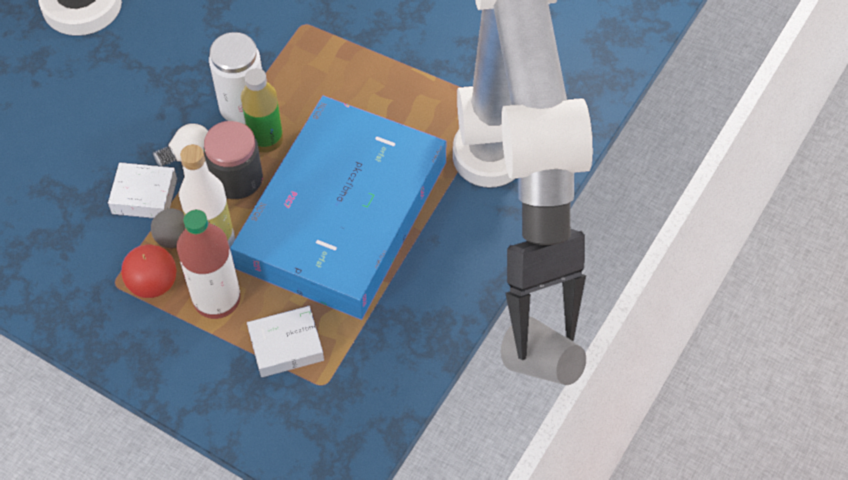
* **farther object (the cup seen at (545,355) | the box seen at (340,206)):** the box
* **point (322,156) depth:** 203 cm
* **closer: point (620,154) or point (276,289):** point (276,289)
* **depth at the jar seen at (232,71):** 202 cm
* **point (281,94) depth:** 216 cm
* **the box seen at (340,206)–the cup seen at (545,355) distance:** 47 cm
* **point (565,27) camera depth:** 223 cm
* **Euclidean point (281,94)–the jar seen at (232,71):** 15 cm
